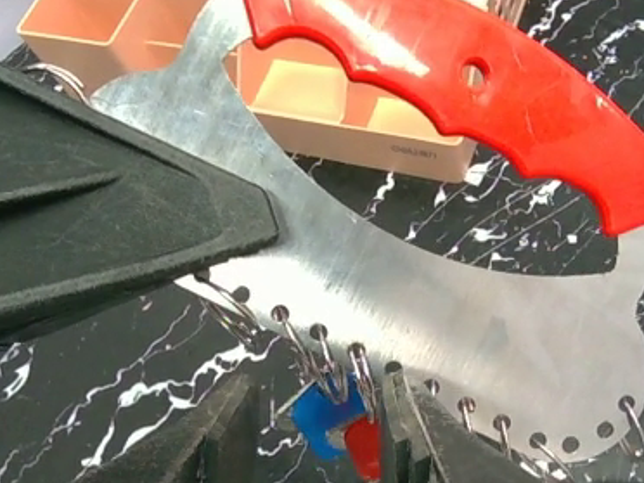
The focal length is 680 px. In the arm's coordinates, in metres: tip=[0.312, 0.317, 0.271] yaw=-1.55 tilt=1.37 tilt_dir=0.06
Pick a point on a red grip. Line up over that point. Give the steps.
Red grip: pixel (456, 71)
Spot straight below the gripper: (349, 433)
Offset right in the picture ≈ 0.037 m
Offset up in the picture ≈ 0.063 m
Picture right, in the arm's axes = (cos(yaw), sin(yaw)) = (cos(-1.55), sin(-1.55)) = (0.021, -1.000)
Picture up, in the arm's axes = (-sin(yaw), cos(yaw)) = (1.000, 0.021)
Move = offset right × picture right + offset up × picture up = 0.037 × (0.021, -1.000) + 0.063 × (1.000, 0.021) = (0.064, -0.036) m
New position = tip + move = (0.312, 0.317) + (0.064, -0.036) = (0.376, 0.281) m
Length of the move = √(0.064² + (-0.036)²) = 0.073 m
Already lined up (within 0.02 m)? 0.073 ≥ 0.02, so no
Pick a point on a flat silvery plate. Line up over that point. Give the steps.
Flat silvery plate: pixel (494, 303)
Spot straight below the gripper: (349, 433)
Offset right in the picture ≈ 0.040 m
Offset up in the picture ≈ 0.020 m
Picture right, in the arm's axes = (cos(yaw), sin(yaw)) = (cos(-1.55), sin(-1.55)) = (0.021, -1.000)
Picture up, in the arm's axes = (-sin(yaw), cos(yaw)) = (1.000, 0.021)
Move = offset right × picture right + offset up × picture up = 0.040 × (0.021, -1.000) + 0.020 × (1.000, 0.021) = (0.021, -0.040) m
New position = tip + move = (0.312, 0.317) + (0.021, -0.040) = (0.333, 0.277) m
Length of the move = √(0.021² + (-0.040)²) = 0.045 m
Already lined up (within 0.02 m)? 0.045 ≥ 0.02, so no
